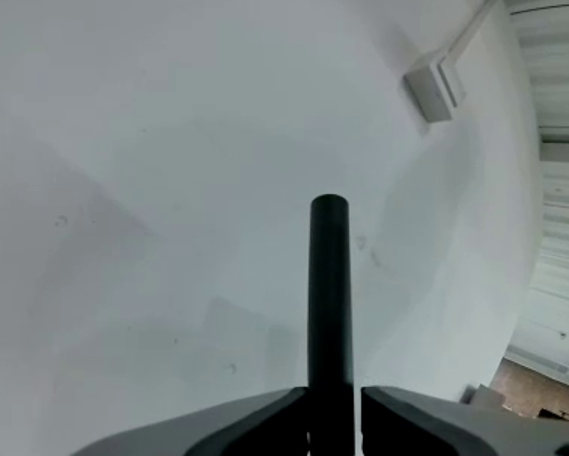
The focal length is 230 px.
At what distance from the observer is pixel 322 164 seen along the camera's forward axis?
231 mm

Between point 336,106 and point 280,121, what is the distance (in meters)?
0.07

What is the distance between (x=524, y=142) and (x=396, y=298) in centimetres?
109.2

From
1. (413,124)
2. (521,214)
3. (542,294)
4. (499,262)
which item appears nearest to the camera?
(413,124)

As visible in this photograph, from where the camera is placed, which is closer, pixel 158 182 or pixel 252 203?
pixel 158 182

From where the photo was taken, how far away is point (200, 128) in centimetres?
18.2

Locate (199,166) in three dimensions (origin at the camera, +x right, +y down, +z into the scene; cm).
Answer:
(-6.7, -4.9, 18.3)

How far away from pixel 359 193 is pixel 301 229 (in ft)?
0.28

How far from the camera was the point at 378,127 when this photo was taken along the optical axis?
26.2 centimetres

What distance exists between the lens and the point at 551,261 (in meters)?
1.40

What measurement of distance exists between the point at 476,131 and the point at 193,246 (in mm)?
585

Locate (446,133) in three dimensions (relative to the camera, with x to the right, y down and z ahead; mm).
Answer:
(269, -182, 333)

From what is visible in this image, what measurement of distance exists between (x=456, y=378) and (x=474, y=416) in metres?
0.83

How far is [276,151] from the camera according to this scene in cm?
21.0

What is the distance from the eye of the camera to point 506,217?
0.57 metres

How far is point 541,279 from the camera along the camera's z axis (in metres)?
1.65

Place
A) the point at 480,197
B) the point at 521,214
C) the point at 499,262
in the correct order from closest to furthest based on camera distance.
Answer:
the point at 480,197
the point at 499,262
the point at 521,214

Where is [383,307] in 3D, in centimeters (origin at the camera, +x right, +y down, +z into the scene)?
(13.8, 11.1, 28.6)

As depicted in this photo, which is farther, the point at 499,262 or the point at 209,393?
the point at 499,262

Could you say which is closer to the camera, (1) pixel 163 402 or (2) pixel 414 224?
(1) pixel 163 402

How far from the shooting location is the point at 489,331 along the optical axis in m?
0.65

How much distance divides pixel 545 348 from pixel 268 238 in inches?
236.16

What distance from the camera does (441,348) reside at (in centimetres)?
40.7
